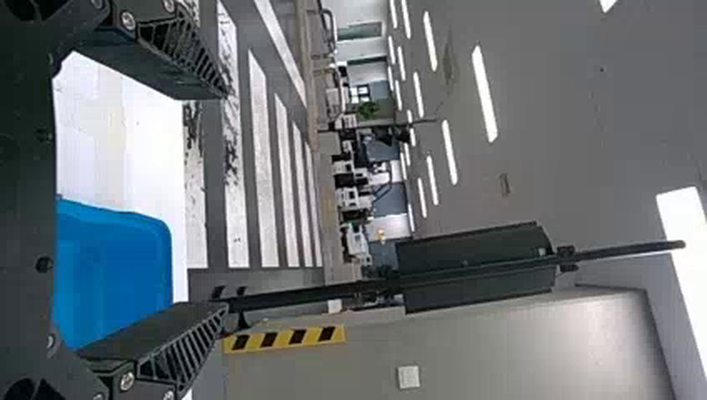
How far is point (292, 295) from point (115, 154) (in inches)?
49.79

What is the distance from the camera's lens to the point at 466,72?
17.612 feet

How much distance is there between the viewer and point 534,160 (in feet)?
11.72

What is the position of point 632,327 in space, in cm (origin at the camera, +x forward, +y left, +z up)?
(217.4, -165.7, -78.4)

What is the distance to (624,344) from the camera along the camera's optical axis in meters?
2.16

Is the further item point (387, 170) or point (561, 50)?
point (387, 170)

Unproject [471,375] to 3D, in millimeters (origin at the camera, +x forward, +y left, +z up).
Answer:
(2195, -682, -1084)

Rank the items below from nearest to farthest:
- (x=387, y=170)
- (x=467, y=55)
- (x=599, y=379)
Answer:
(x=599, y=379) → (x=467, y=55) → (x=387, y=170)

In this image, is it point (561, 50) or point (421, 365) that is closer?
point (421, 365)

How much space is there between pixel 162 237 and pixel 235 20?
355.1cm

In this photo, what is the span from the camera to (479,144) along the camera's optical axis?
5.21 m

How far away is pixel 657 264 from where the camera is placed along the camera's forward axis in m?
2.08

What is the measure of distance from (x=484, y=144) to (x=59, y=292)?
16.766 feet

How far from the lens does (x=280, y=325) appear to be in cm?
252.5

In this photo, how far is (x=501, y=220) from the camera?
468.5 cm

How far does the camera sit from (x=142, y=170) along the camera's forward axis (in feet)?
1.79

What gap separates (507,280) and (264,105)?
3.26 metres

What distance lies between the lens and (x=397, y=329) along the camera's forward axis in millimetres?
2277

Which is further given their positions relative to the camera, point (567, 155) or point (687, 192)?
point (567, 155)

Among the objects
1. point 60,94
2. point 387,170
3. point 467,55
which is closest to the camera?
point 60,94

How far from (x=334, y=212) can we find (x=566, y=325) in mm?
5695

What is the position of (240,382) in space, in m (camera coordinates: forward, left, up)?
(2.284, 0.750, -1.171)

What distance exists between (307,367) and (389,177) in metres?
7.42
